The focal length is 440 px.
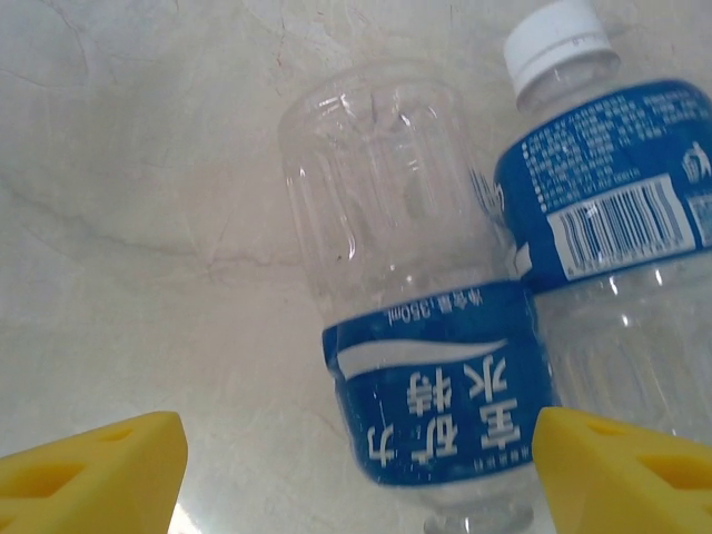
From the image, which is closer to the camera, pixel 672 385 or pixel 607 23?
pixel 672 385

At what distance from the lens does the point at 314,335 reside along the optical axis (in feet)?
0.579

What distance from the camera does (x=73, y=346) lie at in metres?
0.189

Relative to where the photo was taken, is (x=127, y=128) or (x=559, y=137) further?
(x=127, y=128)

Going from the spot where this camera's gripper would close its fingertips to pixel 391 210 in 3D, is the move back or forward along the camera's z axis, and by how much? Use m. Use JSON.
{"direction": "forward", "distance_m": 0.030}

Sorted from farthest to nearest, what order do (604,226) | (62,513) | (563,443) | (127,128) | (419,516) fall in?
1. (127,128)
2. (419,516)
3. (604,226)
4. (563,443)
5. (62,513)

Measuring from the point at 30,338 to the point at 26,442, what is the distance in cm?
4.4

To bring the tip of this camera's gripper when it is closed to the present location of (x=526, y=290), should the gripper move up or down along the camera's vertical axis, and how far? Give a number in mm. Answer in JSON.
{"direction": "up", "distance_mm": 29}

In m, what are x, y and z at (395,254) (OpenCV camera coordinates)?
(0.012, -0.004, 0.122)

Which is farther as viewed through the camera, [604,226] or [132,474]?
[604,226]

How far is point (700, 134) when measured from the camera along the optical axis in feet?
0.358

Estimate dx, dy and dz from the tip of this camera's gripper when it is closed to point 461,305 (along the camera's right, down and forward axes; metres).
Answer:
(0.027, -0.026, 0.019)

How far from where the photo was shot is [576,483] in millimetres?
77

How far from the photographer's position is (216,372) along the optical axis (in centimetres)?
17.9

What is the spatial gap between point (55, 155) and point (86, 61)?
1.93 inches

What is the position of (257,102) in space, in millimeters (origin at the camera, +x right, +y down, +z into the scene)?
(-42, -75, 196)

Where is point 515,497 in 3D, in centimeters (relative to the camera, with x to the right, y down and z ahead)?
(4.3, 6.0, 11.4)

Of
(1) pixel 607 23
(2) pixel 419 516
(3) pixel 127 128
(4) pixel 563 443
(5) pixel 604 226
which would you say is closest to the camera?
(4) pixel 563 443

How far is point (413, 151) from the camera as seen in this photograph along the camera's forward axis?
4.81 inches

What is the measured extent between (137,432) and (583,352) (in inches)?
4.37

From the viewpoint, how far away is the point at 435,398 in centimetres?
10.8

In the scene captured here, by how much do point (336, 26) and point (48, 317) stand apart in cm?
18.4

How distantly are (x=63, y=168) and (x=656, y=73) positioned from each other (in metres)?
0.262

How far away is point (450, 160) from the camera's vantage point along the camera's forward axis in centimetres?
12.2

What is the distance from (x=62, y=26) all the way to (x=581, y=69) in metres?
0.239

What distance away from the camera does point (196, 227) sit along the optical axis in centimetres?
19.0

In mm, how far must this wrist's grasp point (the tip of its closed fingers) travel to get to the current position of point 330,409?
81
